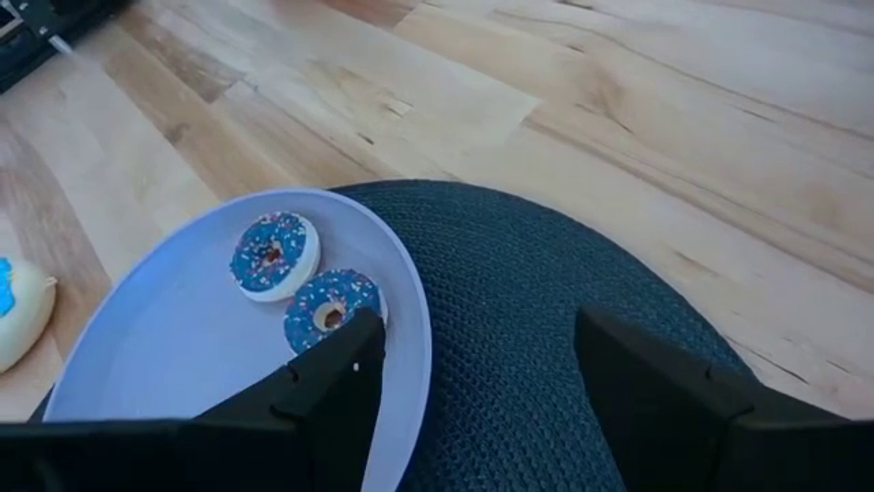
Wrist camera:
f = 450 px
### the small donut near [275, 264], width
Somewhere near 4.7 cm.

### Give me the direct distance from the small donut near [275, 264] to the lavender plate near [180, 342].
approx 7.1 cm

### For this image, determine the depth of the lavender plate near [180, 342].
About 23.6 cm from the camera.

